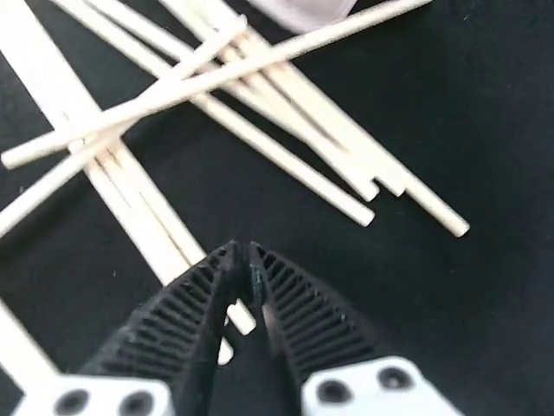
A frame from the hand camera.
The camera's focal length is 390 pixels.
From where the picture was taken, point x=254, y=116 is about 7 inches away.
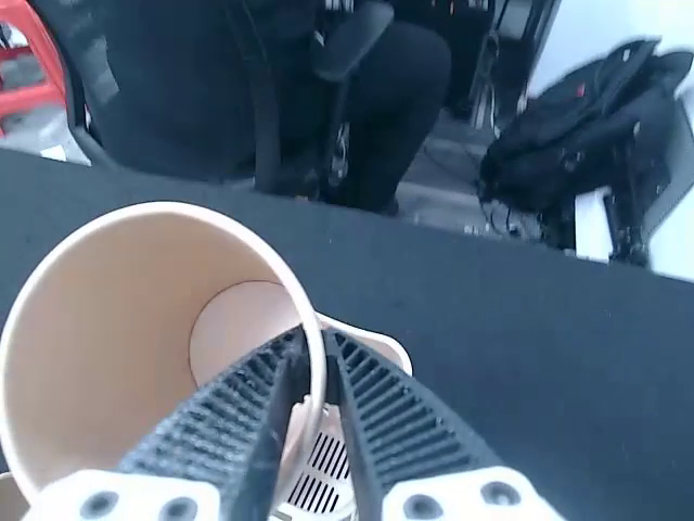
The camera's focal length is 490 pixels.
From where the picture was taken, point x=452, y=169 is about 53 inches away.
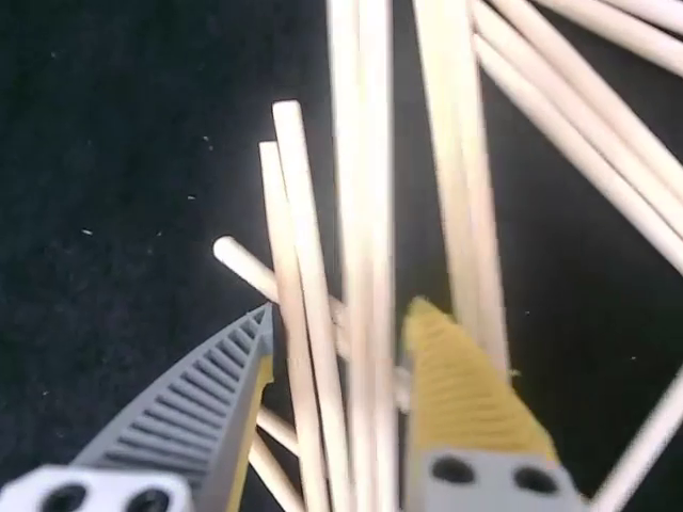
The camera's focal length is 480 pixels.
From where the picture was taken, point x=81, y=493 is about 3 inches away.
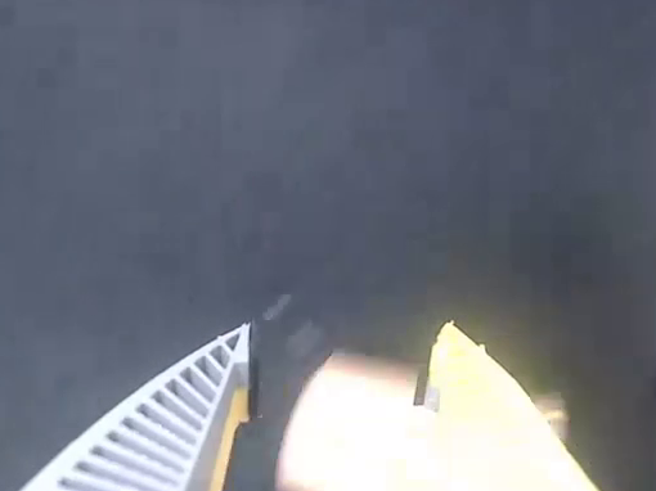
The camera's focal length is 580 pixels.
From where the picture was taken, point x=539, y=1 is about 10 inches away.
